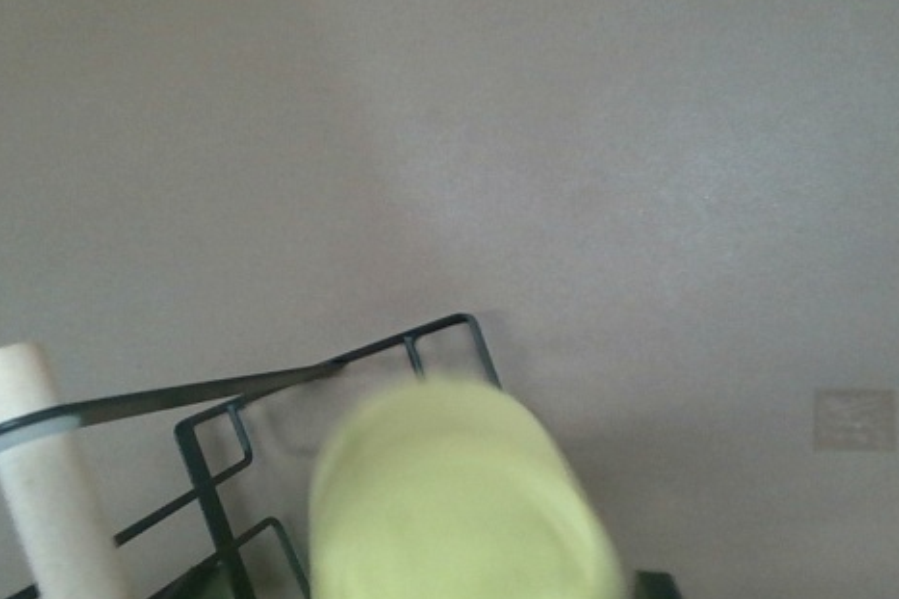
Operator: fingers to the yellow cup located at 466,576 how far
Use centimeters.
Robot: 1.2 centimeters
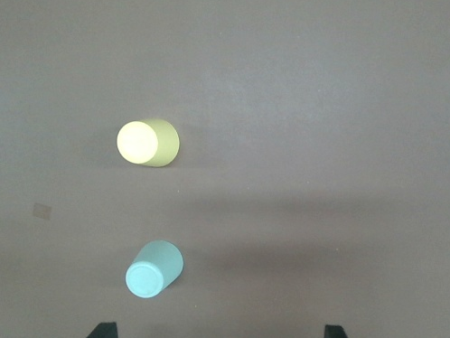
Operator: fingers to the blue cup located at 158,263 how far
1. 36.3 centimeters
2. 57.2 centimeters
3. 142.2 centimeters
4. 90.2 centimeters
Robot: 1
